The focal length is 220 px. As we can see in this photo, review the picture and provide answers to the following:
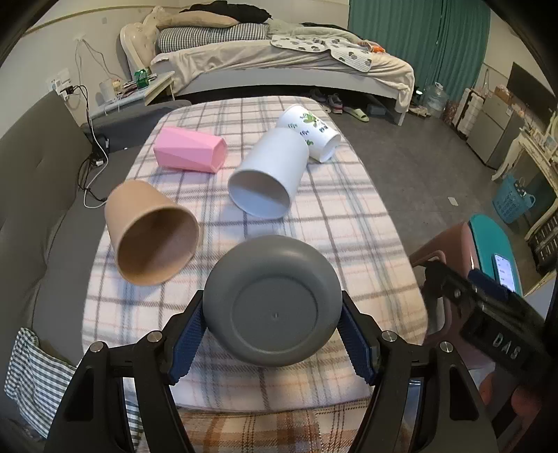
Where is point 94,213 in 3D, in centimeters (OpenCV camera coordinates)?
(-57.7, -8.3, 52.2)

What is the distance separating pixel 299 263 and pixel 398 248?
0.19 m

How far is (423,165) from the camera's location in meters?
1.15

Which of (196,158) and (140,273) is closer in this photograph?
(140,273)

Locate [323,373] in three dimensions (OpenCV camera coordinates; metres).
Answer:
(0.046, 0.117, 0.156)

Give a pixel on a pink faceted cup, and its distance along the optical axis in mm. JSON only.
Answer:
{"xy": [190, 150], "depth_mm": 257}

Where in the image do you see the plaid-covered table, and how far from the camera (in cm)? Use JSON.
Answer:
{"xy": [349, 216], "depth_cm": 24.9}

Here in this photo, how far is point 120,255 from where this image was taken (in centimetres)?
17.3

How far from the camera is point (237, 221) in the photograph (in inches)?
9.70

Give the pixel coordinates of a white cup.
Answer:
[269,178]

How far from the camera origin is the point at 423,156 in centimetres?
121.2

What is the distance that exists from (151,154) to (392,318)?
17.58 inches

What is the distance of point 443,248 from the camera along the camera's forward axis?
36.1 centimetres

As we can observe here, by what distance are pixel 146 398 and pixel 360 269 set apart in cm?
21.4

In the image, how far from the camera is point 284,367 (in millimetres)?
160

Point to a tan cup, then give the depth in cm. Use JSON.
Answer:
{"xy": [150, 233], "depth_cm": 23.4}

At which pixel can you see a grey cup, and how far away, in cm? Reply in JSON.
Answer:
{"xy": [272, 301], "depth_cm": 9.5}

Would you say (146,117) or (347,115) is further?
(347,115)

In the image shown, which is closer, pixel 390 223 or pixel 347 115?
pixel 390 223

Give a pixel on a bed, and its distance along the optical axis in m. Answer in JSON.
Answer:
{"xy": [279, 59], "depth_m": 1.053}

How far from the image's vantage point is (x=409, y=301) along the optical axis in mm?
187

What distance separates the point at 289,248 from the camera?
9.6cm

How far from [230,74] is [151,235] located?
140.9 cm
